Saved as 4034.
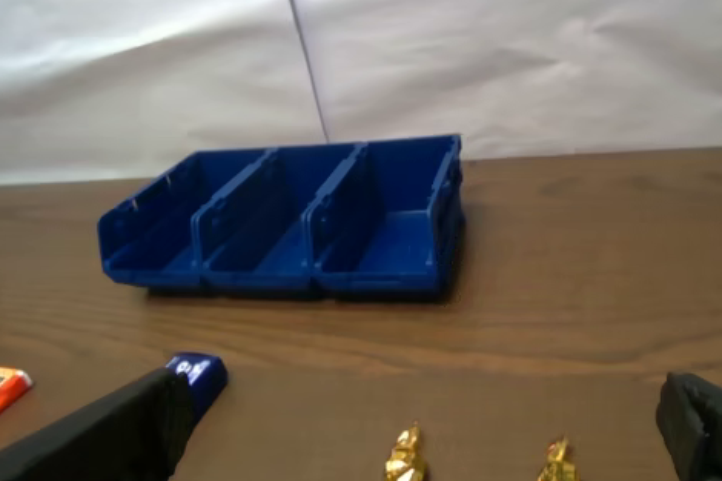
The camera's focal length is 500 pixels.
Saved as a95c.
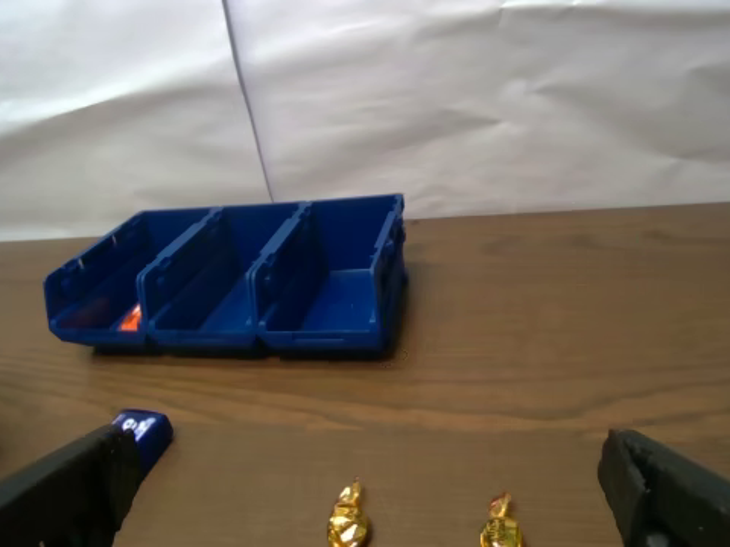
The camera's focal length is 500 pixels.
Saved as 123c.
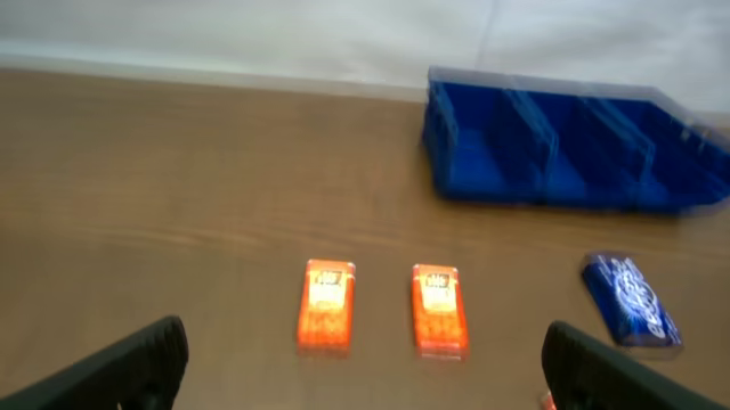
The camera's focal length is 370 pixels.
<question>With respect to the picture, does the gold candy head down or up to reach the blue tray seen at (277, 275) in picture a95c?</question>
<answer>Up.</answer>
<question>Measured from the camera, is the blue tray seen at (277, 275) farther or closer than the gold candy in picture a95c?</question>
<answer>Farther.</answer>
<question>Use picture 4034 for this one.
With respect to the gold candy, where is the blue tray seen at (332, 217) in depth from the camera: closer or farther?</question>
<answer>Farther.</answer>
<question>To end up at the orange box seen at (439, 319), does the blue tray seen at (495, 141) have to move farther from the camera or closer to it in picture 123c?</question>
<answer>Closer.</answer>
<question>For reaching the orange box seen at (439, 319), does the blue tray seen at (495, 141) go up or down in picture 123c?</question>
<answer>Down.</answer>
